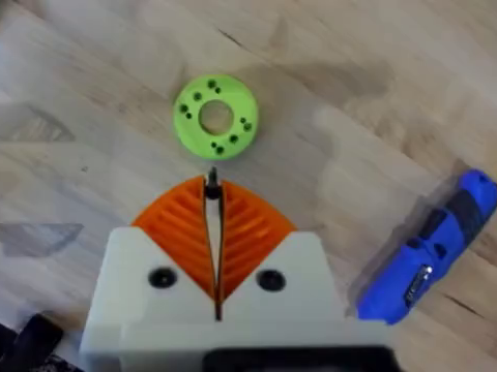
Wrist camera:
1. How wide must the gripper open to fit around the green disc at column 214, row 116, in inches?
It's about 3.4 in across.
